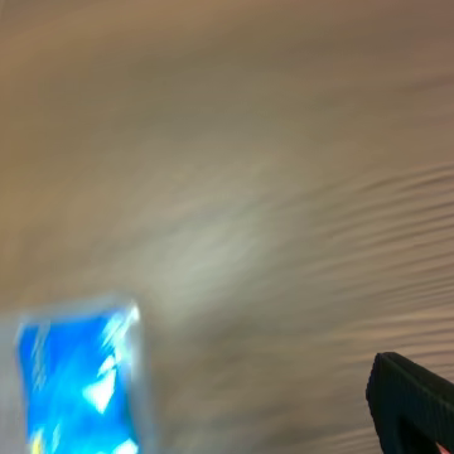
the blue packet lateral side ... Left.
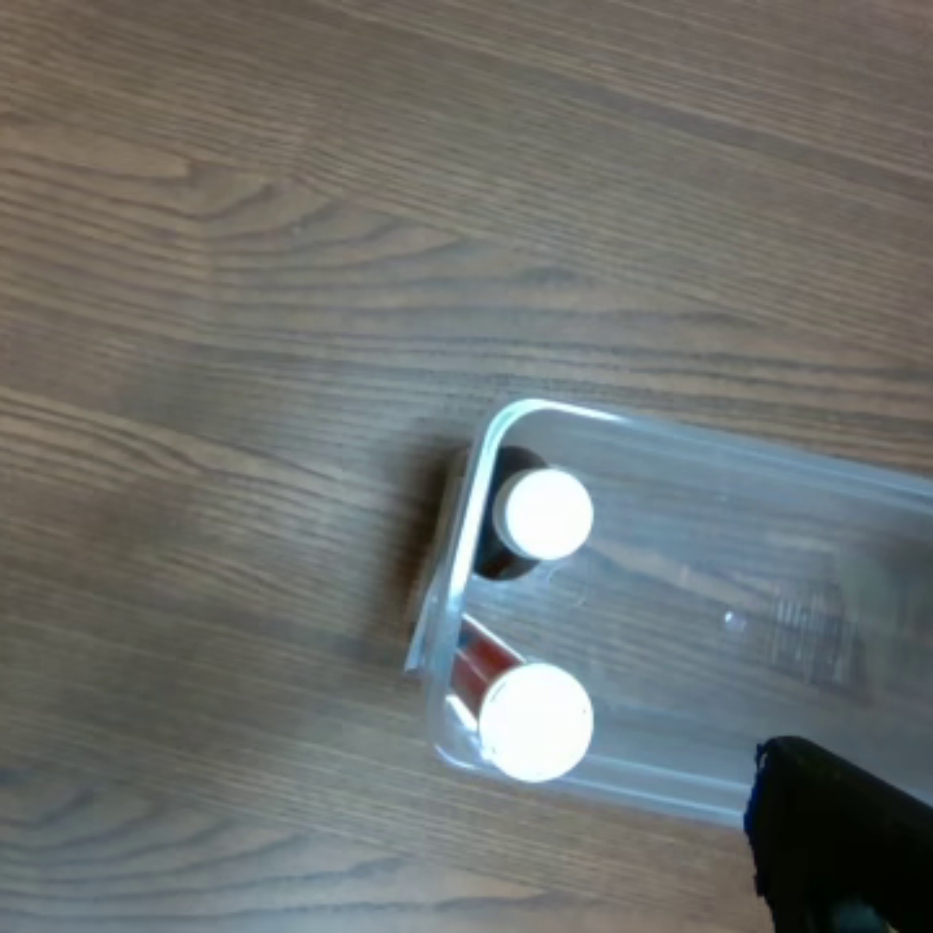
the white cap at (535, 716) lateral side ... Right.
